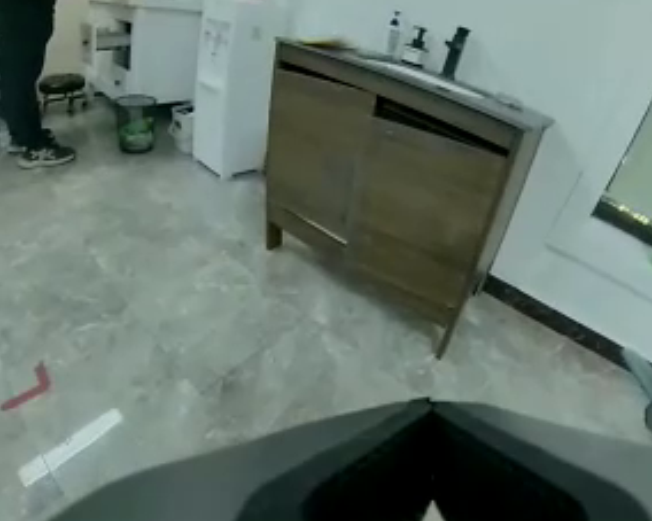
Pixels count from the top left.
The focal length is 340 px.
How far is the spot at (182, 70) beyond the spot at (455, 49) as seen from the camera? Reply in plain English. 1.00m more distance.
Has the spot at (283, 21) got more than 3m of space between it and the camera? No.
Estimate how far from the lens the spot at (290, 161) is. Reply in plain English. Approximately 1.13m.
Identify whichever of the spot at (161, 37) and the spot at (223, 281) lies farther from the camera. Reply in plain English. The more distant is the spot at (161, 37).
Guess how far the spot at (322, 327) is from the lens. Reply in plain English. 1.14m, roughly.
